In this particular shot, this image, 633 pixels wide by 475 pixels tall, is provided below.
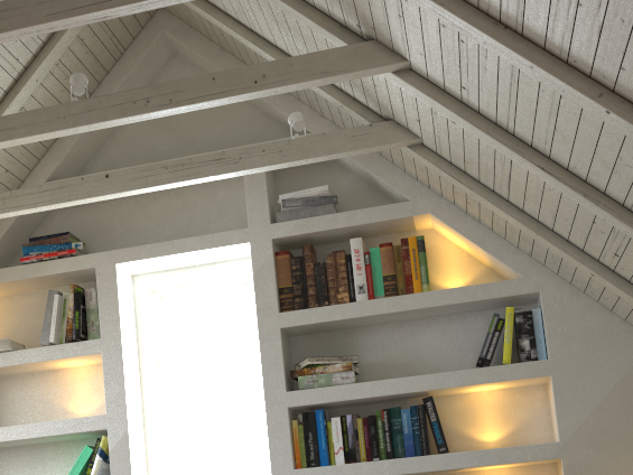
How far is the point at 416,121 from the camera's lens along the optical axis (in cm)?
352

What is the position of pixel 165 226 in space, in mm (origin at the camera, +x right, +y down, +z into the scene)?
(-685, -49, 4514)

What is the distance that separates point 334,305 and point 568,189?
1354 millimetres

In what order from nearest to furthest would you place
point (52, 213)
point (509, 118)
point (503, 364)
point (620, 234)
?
point (509, 118) → point (620, 234) → point (503, 364) → point (52, 213)

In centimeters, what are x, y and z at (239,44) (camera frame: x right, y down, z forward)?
(-32, -77, 422)

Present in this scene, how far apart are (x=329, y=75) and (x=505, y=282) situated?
1.31m

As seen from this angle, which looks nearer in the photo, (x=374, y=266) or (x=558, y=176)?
(x=558, y=176)

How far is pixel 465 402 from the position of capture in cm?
408

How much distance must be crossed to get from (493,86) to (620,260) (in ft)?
2.81

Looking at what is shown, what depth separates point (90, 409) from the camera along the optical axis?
4.33 metres

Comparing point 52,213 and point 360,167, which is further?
point 52,213

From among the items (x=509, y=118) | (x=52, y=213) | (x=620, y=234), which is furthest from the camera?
(x=52, y=213)

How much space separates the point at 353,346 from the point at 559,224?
44.9 inches

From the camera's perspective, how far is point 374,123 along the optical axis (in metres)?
3.68

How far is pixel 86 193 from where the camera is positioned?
3805 millimetres

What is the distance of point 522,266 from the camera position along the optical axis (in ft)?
13.1

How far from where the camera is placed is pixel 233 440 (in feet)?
14.3

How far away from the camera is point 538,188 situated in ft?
10.7

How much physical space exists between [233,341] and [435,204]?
1.09 m

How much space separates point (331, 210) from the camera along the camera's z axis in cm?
421

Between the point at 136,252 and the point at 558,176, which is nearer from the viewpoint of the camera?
the point at 558,176

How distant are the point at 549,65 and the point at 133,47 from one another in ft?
8.42

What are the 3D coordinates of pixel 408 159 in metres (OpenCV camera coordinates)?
(0.35, -0.29, 3.99)
